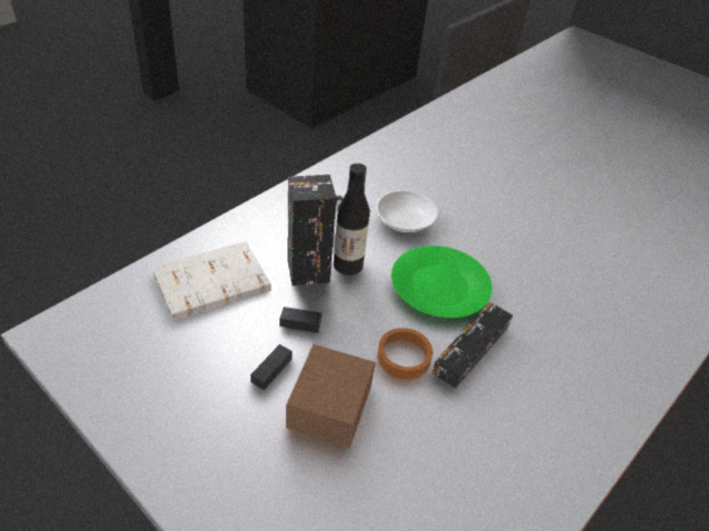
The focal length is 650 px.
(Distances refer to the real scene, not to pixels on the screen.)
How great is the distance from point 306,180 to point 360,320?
26.8 cm

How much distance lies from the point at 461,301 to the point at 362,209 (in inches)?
10.15

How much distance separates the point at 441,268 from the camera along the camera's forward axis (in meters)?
1.281

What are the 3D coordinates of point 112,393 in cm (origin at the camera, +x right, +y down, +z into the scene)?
(-38.5, 20.4, 101.8)

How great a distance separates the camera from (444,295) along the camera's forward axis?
4.027 feet

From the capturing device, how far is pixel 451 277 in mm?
1265

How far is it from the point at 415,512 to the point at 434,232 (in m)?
0.613

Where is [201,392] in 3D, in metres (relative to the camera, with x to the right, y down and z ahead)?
(-0.247, 0.204, 1.034)

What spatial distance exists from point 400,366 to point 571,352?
12.47 inches

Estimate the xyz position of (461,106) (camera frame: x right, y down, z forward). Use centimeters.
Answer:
(28.4, -42.3, 174.2)

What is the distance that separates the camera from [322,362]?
1.016 m

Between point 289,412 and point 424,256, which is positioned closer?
point 289,412

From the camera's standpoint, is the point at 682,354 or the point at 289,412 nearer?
the point at 289,412

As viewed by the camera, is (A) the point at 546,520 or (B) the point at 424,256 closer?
(A) the point at 546,520

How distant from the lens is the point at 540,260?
1327 millimetres

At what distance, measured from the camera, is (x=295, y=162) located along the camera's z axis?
8.998ft

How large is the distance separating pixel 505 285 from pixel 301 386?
490 mm

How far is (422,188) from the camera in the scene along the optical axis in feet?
4.820

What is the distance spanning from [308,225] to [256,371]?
26.5 cm

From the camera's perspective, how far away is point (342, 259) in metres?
1.226

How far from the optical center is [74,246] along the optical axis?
2.274 m
